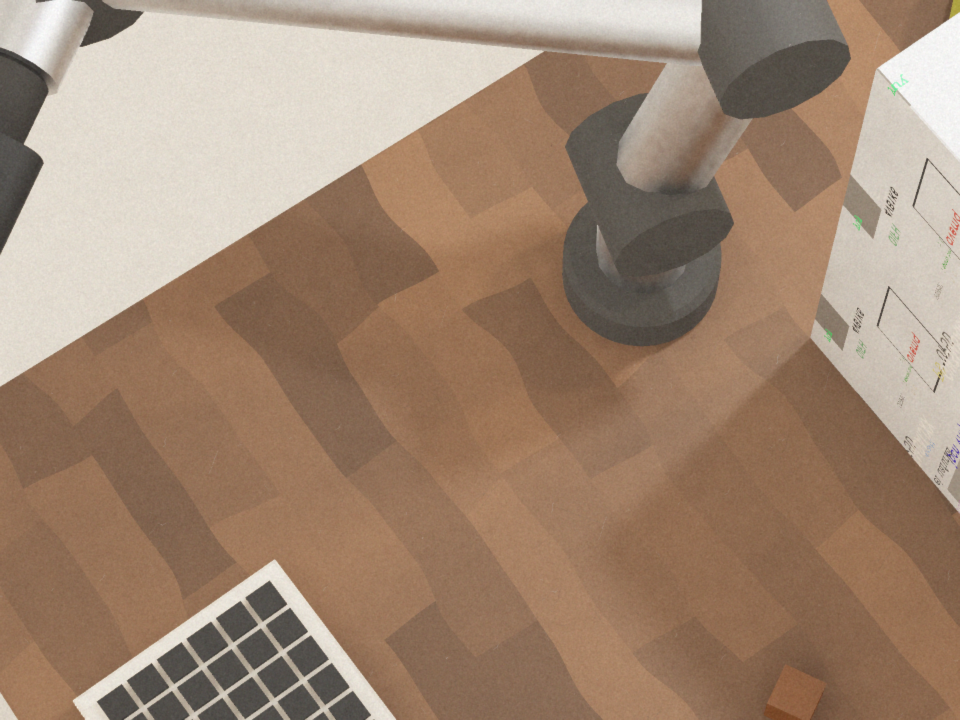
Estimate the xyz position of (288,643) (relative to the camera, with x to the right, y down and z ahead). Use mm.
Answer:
(-101, 150, 1472)

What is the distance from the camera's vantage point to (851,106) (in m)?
1.610

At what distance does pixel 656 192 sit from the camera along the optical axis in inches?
56.03

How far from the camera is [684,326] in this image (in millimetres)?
1540

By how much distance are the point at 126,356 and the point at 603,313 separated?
0.267 metres

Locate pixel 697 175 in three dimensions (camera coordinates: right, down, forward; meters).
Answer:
(0.110, -0.093, 1.409)

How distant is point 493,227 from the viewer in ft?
5.194

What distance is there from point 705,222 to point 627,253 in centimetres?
4.3

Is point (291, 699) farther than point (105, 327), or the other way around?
point (105, 327)

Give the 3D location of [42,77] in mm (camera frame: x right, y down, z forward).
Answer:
(-221, -142, 1406)

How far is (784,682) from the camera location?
4.770 ft

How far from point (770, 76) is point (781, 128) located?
298mm

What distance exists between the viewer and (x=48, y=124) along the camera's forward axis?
8.075 ft

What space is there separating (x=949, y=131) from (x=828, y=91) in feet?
1.195

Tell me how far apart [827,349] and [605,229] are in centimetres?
17.1

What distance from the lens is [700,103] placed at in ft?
4.450

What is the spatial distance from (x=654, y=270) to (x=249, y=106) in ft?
3.452

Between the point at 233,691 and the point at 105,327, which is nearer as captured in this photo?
the point at 233,691

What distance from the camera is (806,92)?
52.74 inches

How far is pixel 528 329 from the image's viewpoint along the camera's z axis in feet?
5.113
